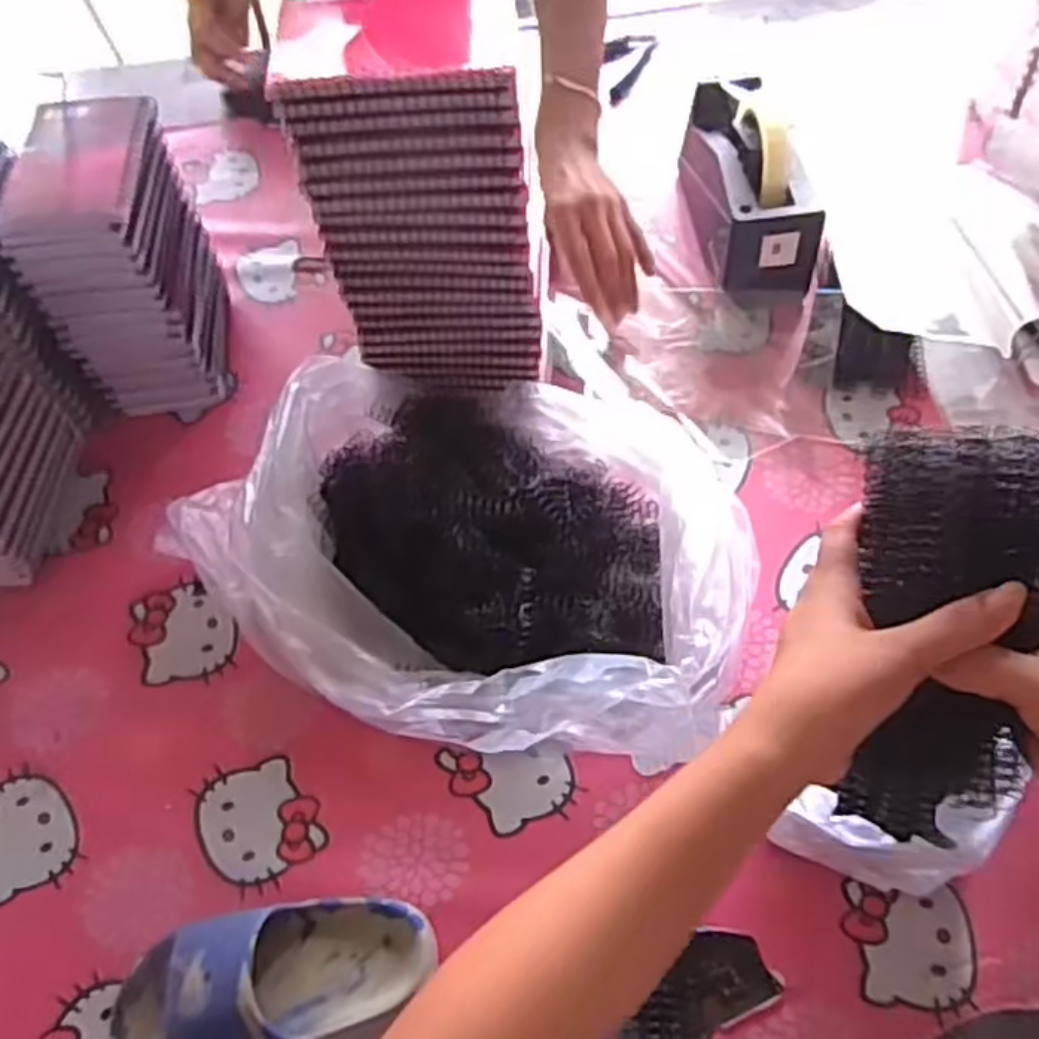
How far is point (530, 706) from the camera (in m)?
0.560
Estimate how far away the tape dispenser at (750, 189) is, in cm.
77.2
